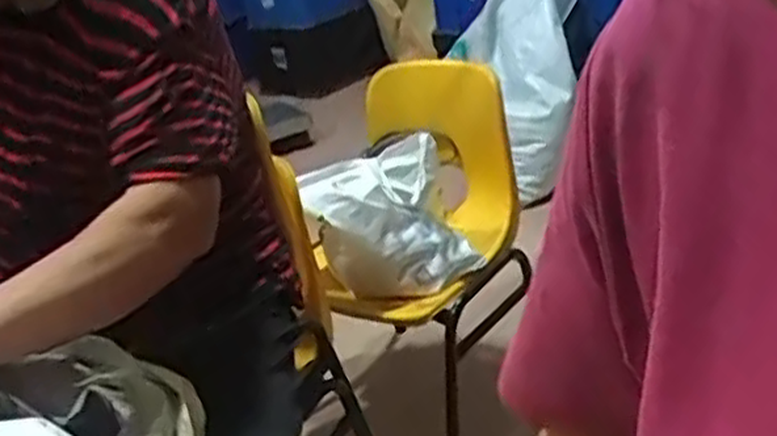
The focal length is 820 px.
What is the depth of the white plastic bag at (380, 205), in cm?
130.3
